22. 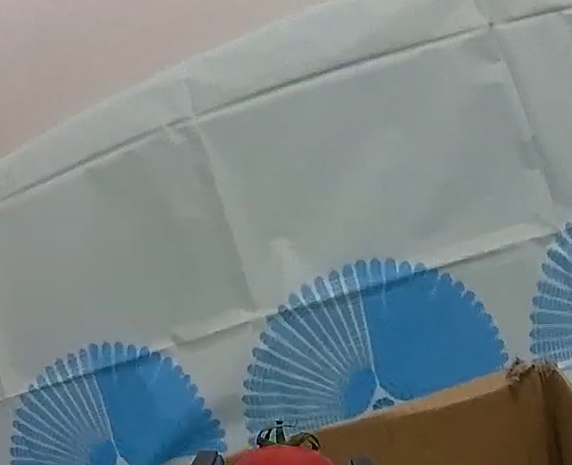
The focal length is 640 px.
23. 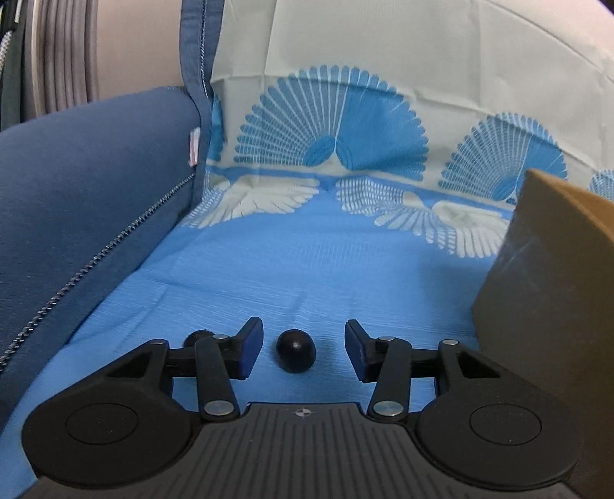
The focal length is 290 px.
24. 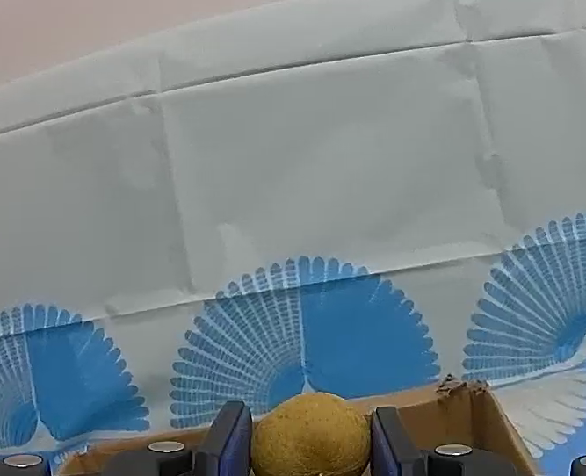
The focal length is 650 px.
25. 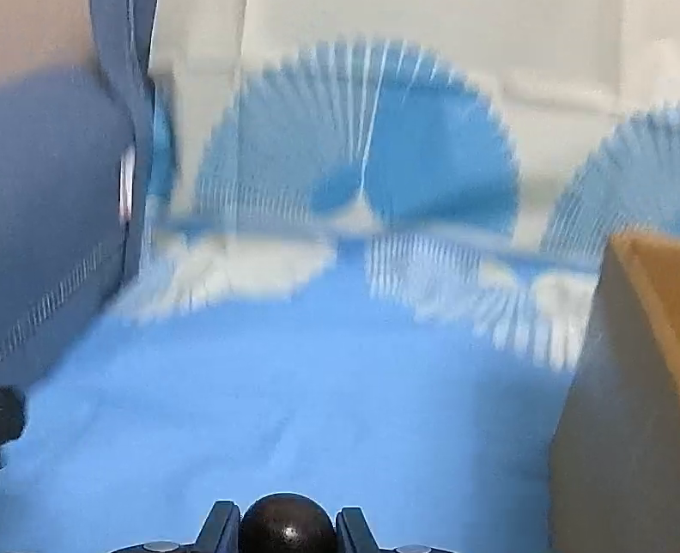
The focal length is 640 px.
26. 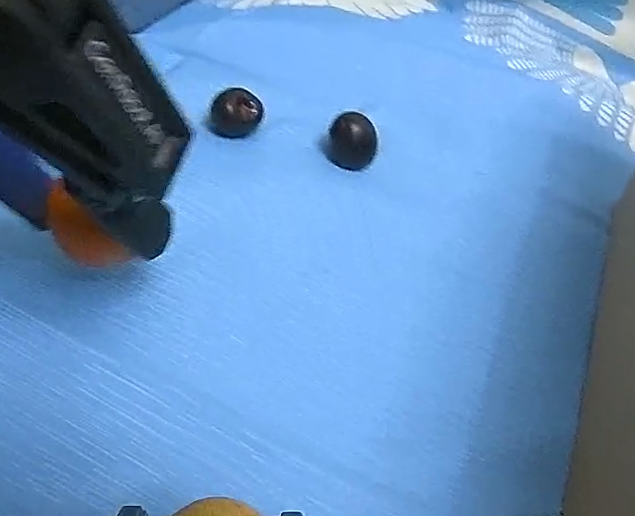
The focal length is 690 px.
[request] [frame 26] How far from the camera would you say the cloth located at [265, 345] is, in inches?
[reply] 9.8 inches.
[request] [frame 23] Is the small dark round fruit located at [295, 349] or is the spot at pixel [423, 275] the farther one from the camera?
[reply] The spot at pixel [423, 275] is deeper.
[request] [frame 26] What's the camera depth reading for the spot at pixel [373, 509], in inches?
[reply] 8.1 inches, roughly.
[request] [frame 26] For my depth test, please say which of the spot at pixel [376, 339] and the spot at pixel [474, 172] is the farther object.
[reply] The spot at pixel [474, 172] is deeper.
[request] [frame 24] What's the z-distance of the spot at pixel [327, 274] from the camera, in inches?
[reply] I'd estimate 25.4 inches.
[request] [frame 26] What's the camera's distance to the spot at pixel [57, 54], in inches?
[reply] Its depth is about 4.3 inches.
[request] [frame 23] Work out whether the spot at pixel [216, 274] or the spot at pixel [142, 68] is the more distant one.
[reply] I think the spot at pixel [142, 68].
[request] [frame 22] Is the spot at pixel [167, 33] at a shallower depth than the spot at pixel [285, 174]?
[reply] no
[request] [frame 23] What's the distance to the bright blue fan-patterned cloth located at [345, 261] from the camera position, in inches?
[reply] It's roughly 10.4 inches from the lens.
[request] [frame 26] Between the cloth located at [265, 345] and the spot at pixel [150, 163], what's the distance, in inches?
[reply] Around 4.6 inches.
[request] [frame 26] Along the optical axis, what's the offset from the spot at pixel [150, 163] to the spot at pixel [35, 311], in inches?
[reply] 3.6 inches.
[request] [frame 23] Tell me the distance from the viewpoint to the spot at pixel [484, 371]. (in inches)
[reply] That's 2.7 inches.
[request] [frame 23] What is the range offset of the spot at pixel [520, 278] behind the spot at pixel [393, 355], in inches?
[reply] Looks like 2.7 inches.
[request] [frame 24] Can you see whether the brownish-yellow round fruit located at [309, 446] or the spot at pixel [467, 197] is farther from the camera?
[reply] That's the spot at pixel [467, 197].
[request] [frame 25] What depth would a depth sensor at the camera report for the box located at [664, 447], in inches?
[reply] Close to 7.3 inches.
